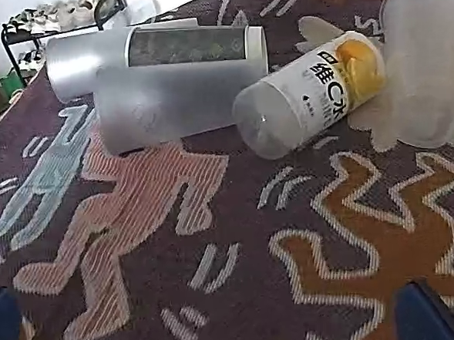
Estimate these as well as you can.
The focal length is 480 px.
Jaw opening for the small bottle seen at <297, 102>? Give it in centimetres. 5.7 centimetres
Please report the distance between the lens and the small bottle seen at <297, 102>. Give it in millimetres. 352 millimetres
